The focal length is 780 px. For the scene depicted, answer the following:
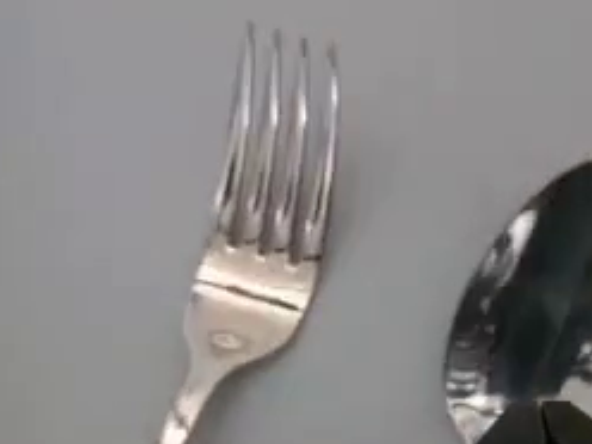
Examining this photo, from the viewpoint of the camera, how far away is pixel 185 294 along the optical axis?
0.181 meters

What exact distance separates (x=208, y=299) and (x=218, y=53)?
6.3cm

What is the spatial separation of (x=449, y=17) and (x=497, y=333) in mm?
79

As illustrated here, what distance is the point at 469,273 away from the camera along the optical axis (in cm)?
16.3

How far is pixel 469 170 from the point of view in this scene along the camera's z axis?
0.562 feet

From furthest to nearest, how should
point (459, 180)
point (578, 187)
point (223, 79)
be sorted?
1. point (223, 79)
2. point (459, 180)
3. point (578, 187)

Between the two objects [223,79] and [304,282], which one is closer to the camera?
[304,282]

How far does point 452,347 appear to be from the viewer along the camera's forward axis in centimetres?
15.1

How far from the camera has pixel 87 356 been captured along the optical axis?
0.183 metres

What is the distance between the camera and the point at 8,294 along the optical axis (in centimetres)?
19.5

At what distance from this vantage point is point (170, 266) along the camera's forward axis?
0.606 feet

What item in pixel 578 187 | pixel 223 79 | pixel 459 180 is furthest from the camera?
pixel 223 79

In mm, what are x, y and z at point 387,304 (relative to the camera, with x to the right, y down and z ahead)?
(20, 18, 166)

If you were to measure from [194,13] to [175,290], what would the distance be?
0.071m

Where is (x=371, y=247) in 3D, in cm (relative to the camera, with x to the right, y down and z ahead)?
(1.7, 0.6, 17.2)

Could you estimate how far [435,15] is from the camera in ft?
0.613

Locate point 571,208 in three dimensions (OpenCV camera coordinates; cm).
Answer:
(5.4, -0.3, 14.8)

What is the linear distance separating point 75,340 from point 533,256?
10.4 cm

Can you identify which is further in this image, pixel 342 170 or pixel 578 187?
pixel 342 170

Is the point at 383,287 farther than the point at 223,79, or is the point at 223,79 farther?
the point at 223,79

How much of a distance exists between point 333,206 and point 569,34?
0.067m

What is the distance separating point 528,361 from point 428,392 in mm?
23

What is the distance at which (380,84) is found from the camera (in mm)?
185
